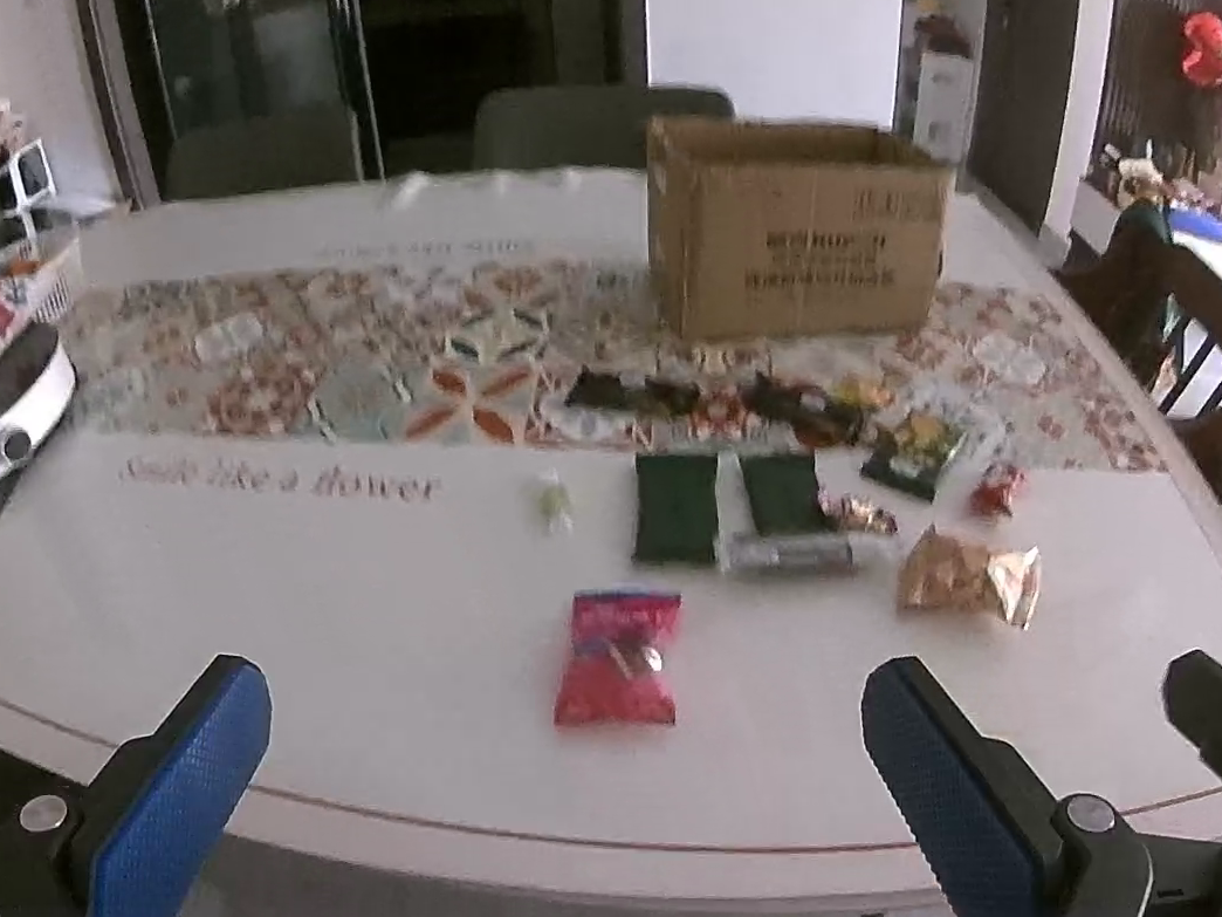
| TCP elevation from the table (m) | 0.201 |
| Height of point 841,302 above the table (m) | 0.034 |
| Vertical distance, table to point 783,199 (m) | 0.125 |
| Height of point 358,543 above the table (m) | 0.000 |
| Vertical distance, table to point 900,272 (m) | 0.062 |
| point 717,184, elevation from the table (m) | 0.138 |
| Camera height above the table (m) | 0.312 |
